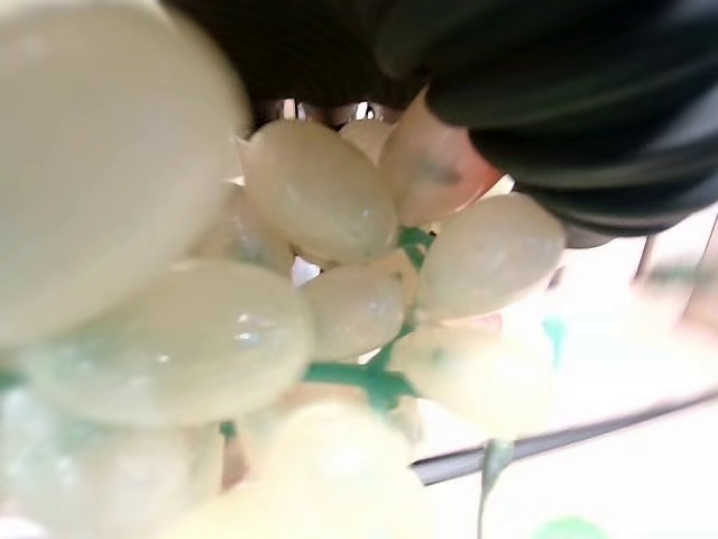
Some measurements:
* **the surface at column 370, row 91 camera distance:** 7.7 cm
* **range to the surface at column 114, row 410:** 6.6 cm
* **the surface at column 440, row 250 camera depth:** 8.1 cm
